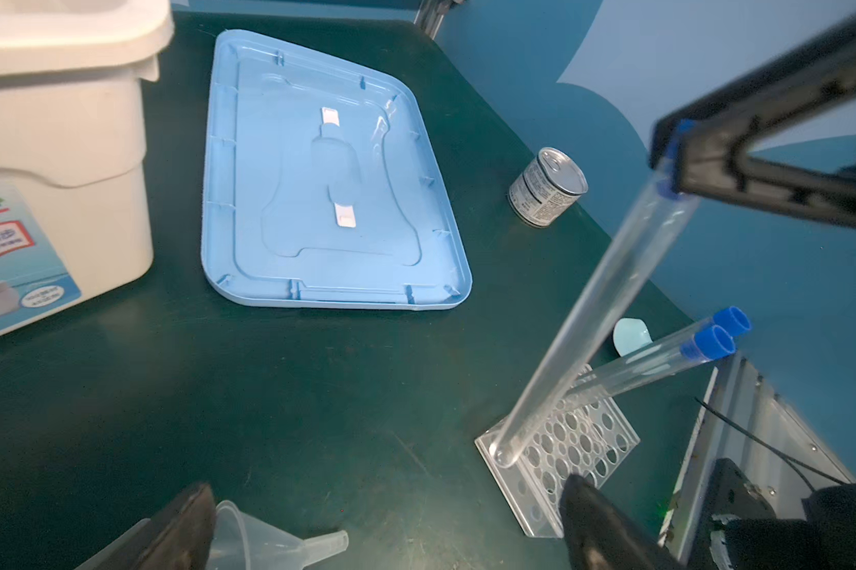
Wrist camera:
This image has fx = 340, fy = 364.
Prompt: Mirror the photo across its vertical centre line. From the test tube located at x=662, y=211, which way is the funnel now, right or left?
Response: right

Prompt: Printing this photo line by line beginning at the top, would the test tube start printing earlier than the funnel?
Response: yes

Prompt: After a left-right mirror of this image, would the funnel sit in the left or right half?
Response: right

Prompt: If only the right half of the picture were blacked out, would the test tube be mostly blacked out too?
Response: yes

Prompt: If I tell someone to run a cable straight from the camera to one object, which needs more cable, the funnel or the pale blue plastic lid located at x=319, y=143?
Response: the pale blue plastic lid

